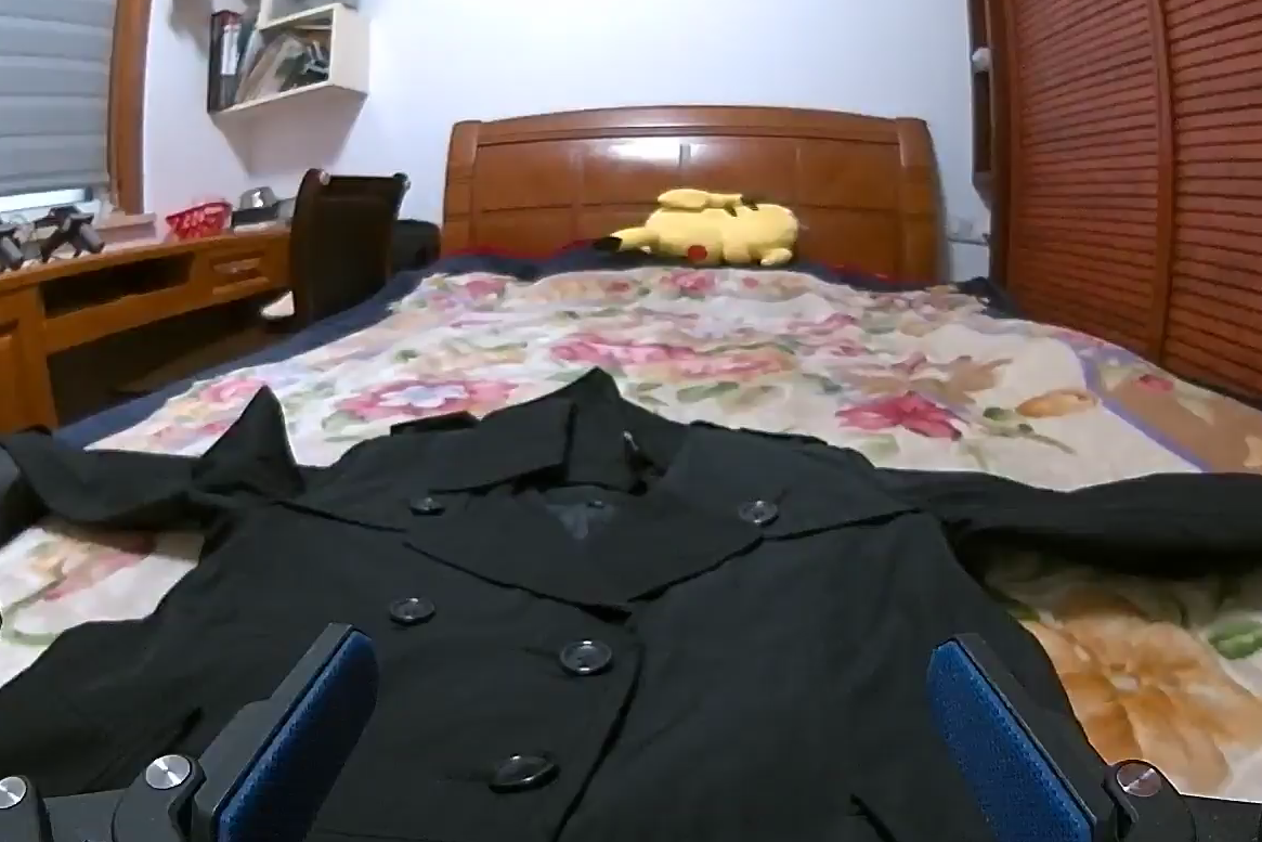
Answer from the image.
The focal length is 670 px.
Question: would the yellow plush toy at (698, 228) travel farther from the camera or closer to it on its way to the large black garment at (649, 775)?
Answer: Closer

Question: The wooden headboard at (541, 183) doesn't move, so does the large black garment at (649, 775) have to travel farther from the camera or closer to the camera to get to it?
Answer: Farther

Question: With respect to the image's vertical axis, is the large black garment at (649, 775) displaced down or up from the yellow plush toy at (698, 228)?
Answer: Down

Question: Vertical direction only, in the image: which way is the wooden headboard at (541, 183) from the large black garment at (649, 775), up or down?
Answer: Up

